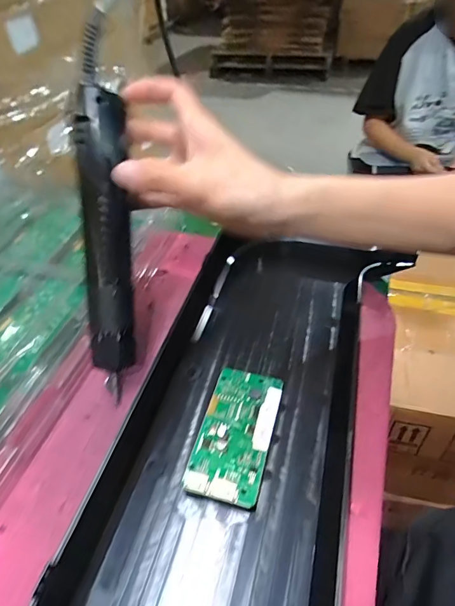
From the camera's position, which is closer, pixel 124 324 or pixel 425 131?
pixel 124 324

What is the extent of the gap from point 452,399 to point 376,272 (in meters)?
0.312

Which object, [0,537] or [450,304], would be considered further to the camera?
[450,304]

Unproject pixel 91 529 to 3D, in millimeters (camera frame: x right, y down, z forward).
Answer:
(-89, 149, 267)

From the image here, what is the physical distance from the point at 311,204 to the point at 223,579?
23.5cm

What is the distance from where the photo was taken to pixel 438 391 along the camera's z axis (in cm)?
59.0

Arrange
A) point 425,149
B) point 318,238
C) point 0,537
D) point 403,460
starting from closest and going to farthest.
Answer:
1. point 0,537
2. point 318,238
3. point 403,460
4. point 425,149

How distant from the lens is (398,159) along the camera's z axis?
3.763 ft

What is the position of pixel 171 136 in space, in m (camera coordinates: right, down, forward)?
(-0.042, -0.125, 0.304)

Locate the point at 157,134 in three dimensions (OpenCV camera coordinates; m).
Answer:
(-0.054, -0.130, 0.313)

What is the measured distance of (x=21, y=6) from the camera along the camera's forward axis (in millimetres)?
1068

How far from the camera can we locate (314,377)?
0.317 meters

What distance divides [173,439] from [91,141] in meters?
0.214

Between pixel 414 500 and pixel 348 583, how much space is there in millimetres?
621

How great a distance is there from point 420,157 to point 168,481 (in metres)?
1.153

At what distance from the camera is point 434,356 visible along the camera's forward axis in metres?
0.636

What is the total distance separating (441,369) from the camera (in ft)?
2.038

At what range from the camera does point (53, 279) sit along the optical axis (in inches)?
14.56

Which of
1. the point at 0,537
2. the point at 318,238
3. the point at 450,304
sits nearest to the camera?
the point at 0,537

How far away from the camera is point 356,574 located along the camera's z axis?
23.0 centimetres

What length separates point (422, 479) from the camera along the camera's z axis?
0.678 meters

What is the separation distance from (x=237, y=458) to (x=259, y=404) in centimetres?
4.4

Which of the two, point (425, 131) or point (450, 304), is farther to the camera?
point (425, 131)
